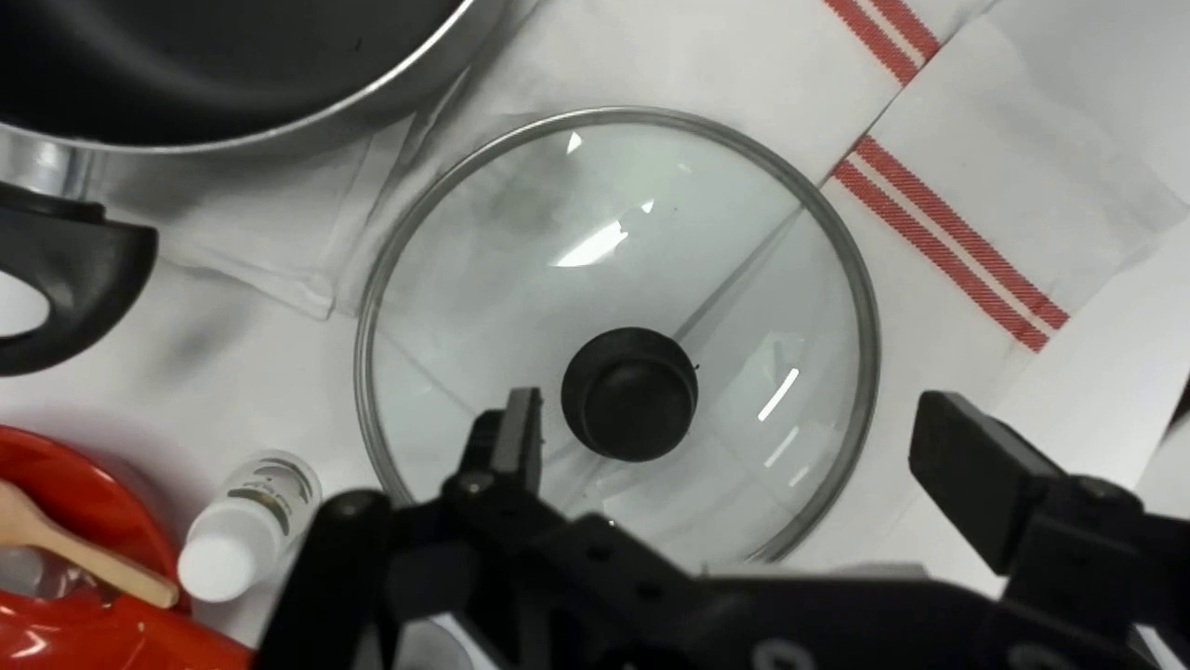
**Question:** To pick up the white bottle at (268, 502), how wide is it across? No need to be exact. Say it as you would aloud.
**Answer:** thirty-six millimetres

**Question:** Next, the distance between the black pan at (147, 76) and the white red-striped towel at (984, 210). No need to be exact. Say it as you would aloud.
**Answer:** three hundred seventy-nine millimetres

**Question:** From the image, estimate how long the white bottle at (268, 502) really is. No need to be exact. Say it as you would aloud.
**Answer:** seventy-five millimetres

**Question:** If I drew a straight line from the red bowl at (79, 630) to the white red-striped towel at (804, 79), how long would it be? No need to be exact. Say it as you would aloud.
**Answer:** four hundred twenty-eight millimetres

